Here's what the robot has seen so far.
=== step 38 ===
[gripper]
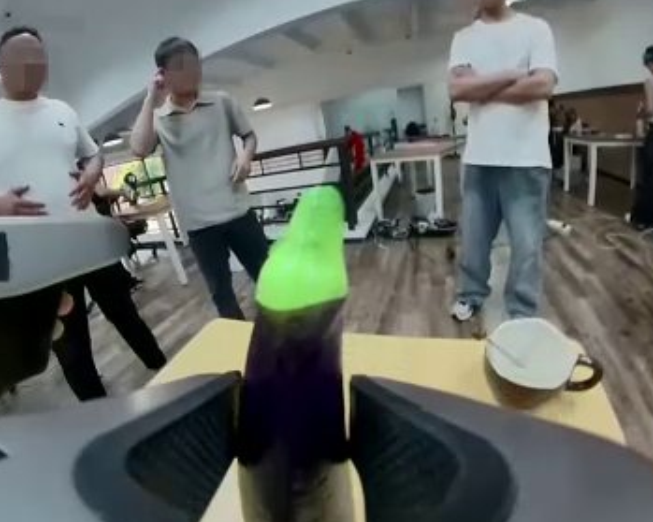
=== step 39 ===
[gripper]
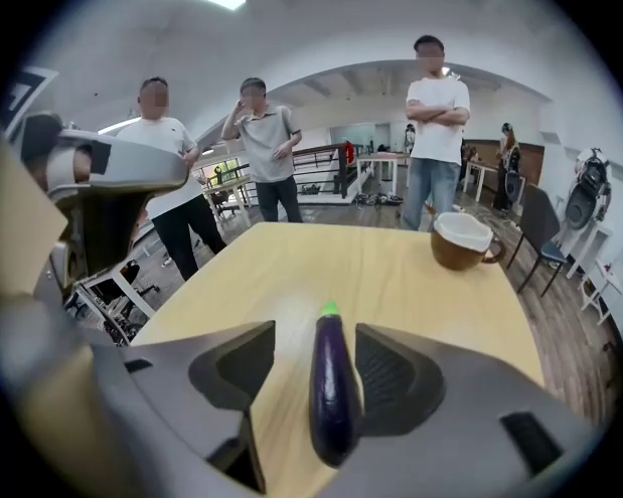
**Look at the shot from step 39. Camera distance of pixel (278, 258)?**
0.30 m

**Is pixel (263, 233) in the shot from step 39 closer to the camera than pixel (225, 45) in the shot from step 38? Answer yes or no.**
yes

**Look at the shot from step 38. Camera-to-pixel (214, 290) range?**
1.41 m

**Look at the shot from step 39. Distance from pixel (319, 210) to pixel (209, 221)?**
1.91 m

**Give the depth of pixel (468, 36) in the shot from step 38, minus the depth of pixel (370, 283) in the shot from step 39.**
0.72 m

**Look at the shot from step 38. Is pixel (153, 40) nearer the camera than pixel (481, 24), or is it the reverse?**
pixel (481, 24)

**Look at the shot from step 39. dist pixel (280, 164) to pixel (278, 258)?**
1.13 m

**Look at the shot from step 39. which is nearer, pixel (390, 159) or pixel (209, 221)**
pixel (209, 221)

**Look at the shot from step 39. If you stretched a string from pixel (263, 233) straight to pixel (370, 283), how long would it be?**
0.31 m

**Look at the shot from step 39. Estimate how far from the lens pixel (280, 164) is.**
1.15 m

